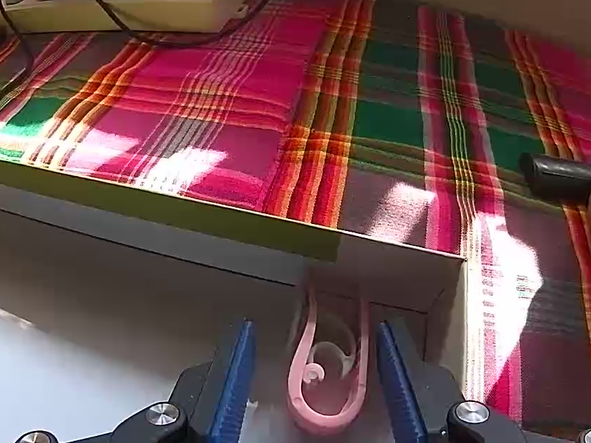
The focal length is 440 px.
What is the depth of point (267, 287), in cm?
14.7
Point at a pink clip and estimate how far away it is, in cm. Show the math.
Position in the image: (328, 367)
Edge pixels: (293, 356), (367, 371)
Apparent span = sqrt((367 - 293)**2 + (371 - 356)**2) = 76 px
Actual span ~ 2.1 cm
Depth = focal length * actual span / apparent span = 440 * 2.1 / 76 = 12.2 cm
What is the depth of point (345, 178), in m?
0.188
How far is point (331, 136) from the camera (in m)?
0.209
